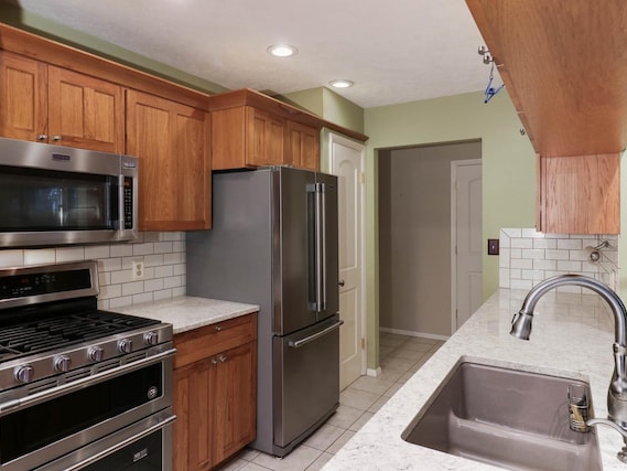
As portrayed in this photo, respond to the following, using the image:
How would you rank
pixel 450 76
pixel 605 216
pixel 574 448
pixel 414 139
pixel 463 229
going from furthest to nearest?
pixel 463 229
pixel 414 139
pixel 450 76
pixel 605 216
pixel 574 448

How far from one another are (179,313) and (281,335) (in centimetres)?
60

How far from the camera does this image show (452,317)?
5005mm

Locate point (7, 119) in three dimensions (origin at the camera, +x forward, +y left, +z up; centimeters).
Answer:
(173, 123, 47)

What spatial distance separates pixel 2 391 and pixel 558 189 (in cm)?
244

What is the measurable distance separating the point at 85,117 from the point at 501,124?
110 inches

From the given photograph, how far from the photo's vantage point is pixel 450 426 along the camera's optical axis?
133 cm

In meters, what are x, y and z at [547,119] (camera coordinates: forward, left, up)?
(1.31, -0.69, 0.34)

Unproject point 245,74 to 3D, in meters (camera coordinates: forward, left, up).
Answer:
(2.95, 0.46, 1.09)

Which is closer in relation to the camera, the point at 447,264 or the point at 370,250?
the point at 370,250

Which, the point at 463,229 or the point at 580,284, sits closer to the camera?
the point at 580,284

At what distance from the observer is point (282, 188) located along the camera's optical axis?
2562mm

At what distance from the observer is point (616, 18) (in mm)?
637

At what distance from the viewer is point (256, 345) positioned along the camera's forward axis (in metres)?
2.62

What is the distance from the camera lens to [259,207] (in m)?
2.58

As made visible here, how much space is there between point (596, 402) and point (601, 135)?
0.93 m

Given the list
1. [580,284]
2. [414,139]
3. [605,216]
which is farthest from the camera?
[414,139]

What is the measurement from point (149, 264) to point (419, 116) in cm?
240

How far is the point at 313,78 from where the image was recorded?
3083 mm

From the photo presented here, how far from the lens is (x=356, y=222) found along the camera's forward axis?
12.3 ft

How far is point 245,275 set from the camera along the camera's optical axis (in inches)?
104

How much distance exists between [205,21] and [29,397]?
1810 mm

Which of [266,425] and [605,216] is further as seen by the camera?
[266,425]
